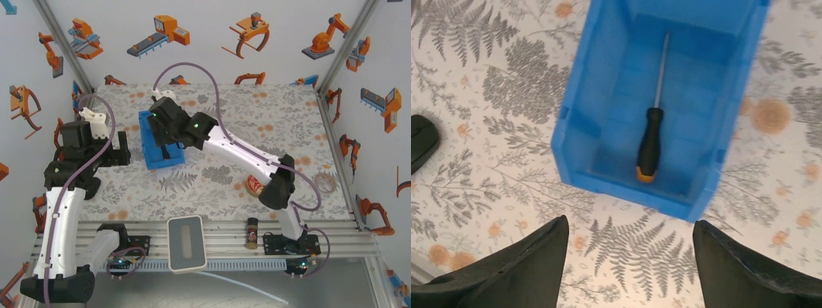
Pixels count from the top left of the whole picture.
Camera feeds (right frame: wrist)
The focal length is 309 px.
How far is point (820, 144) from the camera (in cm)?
35.3
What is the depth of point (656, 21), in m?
0.376
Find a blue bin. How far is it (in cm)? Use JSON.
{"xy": [587, 94], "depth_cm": 30.2}
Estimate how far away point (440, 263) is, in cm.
41.7
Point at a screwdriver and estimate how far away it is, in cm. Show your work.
Position in the image: (649, 144)
Edges: (645, 182), (666, 32)
Size in pixels = √((666 - 645)² + (182 - 32)²) = 151 px
Physical size ≈ 18.6 cm
Distance from the camera = focal length × physical size / size in pixels = 309 × 18.6 / 151 = 38.1 cm
